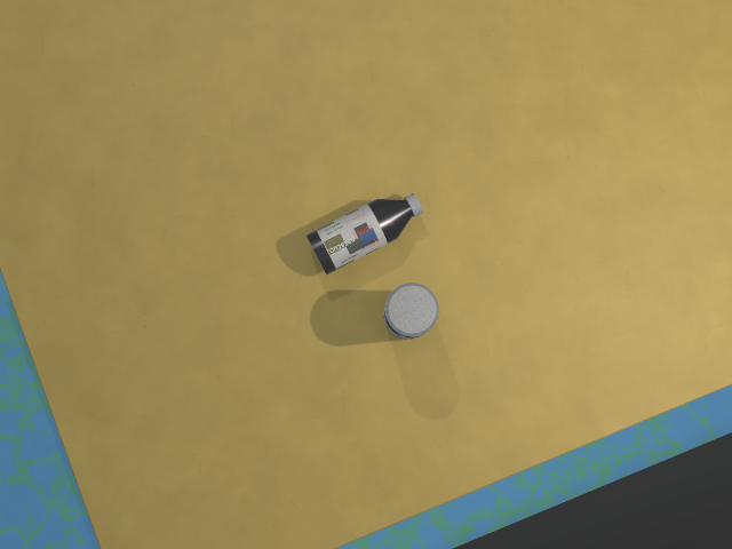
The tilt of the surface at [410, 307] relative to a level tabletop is 0°.
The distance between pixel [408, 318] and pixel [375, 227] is 143 mm.
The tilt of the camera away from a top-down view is 6°.
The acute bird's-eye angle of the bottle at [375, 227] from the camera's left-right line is 27°.
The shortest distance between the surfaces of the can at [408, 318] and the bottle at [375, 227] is 63 mm.
